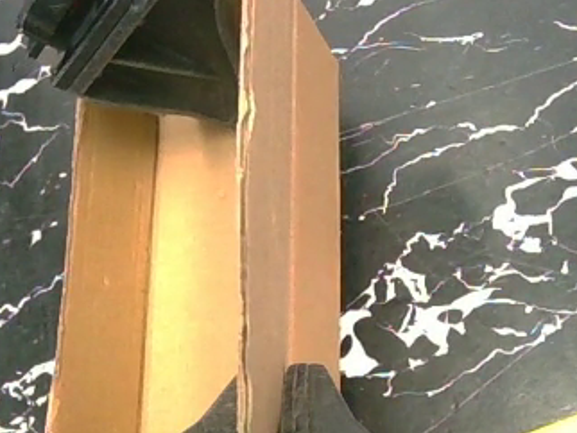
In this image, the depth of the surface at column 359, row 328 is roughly 277 millimeters.
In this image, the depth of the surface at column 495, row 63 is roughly 309 millimeters.
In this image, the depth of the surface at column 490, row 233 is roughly 277 millimeters.
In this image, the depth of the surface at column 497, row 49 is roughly 312 millimeters.
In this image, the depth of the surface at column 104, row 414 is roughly 268 millimeters.
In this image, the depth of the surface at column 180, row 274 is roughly 296 millimeters.
